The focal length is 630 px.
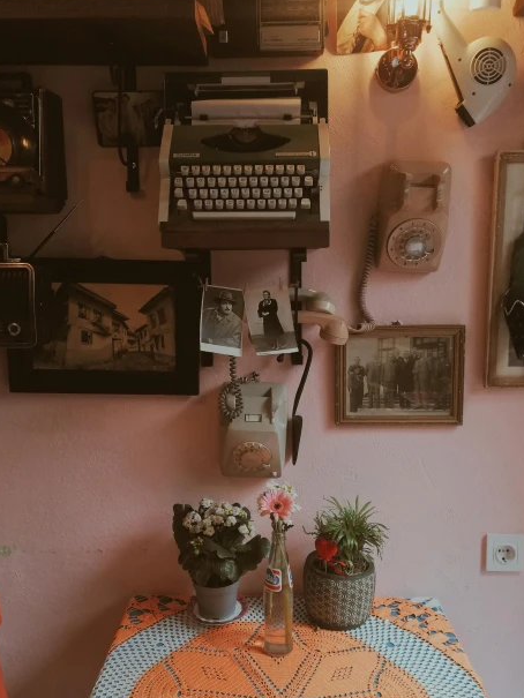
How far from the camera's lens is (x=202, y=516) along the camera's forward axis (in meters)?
1.40

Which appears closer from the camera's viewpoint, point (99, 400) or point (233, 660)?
point (233, 660)

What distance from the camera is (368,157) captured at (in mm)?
1435

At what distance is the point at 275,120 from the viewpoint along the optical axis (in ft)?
4.18

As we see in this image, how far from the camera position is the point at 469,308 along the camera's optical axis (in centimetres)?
148

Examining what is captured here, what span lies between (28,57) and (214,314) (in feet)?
2.25

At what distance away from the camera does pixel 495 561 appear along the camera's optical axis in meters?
1.55

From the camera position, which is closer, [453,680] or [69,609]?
[453,680]

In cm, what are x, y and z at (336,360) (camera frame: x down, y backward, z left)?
(3, -148, -18)

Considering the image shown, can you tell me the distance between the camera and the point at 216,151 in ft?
4.06

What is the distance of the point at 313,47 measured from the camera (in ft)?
4.40

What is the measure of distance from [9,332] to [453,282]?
995 millimetres

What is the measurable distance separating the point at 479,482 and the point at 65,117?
131 centimetres

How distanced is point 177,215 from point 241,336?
1.07 feet

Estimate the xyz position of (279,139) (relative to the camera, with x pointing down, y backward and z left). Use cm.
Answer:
(-42, -125, -4)

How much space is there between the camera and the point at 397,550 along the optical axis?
5.11ft

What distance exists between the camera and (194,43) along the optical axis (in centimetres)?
126

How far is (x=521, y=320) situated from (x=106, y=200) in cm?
98

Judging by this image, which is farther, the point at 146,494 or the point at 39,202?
the point at 146,494

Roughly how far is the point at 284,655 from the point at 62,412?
758mm

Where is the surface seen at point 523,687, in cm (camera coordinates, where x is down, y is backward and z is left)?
(86, -160, -67)
